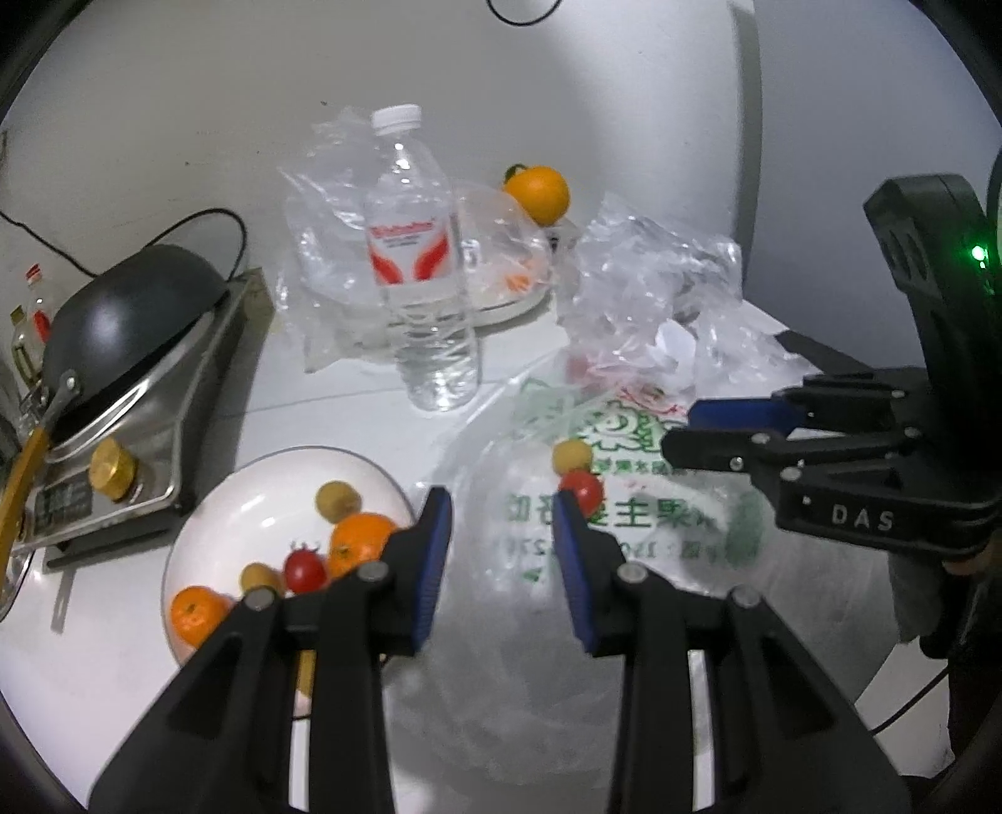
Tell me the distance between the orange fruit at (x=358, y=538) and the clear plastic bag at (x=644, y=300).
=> 24.6 cm
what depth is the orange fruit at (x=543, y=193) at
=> 46.1 cm
